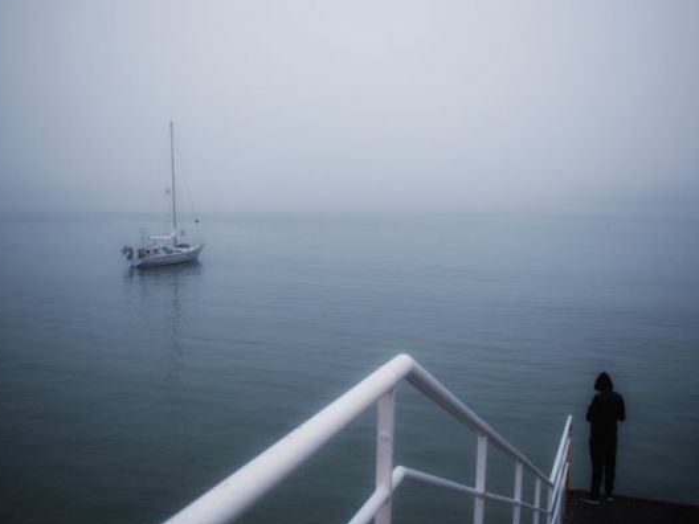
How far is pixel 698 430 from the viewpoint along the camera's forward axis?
16237 mm

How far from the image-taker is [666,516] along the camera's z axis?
6475 millimetres

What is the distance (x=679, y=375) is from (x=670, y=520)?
710 inches

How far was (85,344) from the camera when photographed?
26591 mm

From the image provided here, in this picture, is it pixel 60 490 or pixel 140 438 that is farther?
pixel 140 438

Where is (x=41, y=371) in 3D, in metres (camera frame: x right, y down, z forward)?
(-12.47, 4.42, 21.98)

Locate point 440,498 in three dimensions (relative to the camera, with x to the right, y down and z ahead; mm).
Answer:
(2160, 5614, 12757)

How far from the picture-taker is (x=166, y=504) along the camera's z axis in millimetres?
12217

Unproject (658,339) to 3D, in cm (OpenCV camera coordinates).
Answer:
(1598, 400, 2739)

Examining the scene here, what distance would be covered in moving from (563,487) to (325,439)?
22.8 ft

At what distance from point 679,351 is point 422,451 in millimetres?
16917

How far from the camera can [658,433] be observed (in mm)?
16231

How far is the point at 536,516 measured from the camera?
16.2 ft

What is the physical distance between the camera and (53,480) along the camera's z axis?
521 inches

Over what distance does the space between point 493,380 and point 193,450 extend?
1163cm

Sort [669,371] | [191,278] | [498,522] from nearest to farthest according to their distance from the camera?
[498,522], [669,371], [191,278]

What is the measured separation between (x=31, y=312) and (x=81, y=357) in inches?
480

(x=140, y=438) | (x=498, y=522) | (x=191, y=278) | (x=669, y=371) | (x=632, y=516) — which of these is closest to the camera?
(x=632, y=516)

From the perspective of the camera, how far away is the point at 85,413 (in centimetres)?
1720

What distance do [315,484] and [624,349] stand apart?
19.2m

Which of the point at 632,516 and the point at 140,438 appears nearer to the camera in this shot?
the point at 632,516

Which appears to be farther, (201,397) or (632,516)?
(201,397)

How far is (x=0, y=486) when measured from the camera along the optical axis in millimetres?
13029
